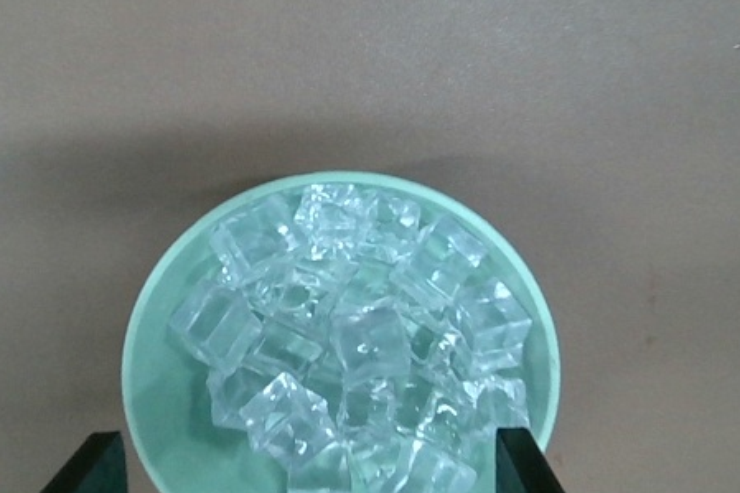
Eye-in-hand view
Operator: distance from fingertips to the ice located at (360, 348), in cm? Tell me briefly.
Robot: The distance from the fingertips to the ice located at (360, 348) is 4.9 centimeters.
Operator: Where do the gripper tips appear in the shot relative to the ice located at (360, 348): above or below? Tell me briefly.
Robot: In the shot, the gripper tips are below the ice located at (360, 348).
